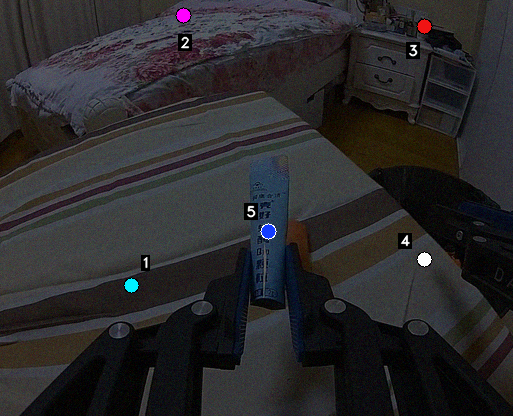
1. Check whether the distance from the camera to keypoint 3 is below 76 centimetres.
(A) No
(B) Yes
A
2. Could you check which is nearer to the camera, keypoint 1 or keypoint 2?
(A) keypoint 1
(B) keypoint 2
A
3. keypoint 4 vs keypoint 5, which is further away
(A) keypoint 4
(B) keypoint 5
A
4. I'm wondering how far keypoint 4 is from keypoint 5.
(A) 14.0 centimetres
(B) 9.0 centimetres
A
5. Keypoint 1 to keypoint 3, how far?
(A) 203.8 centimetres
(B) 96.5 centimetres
A
